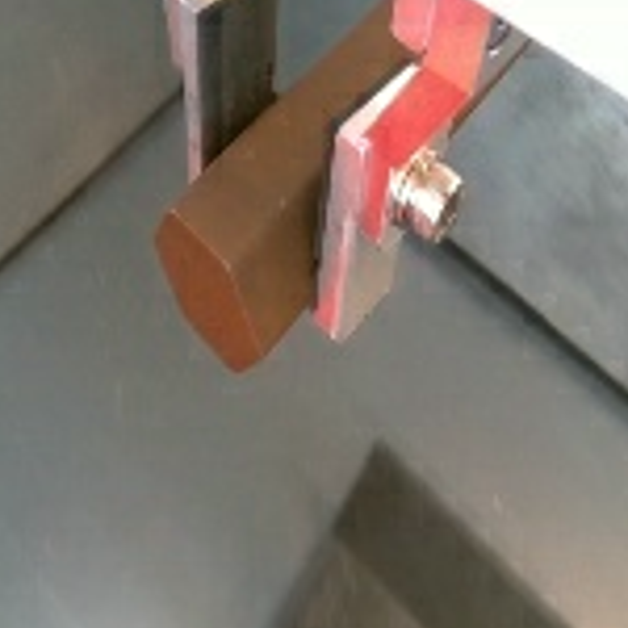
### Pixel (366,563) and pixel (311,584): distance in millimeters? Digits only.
26

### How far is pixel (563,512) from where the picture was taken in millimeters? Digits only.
333

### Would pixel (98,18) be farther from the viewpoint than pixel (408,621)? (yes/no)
yes

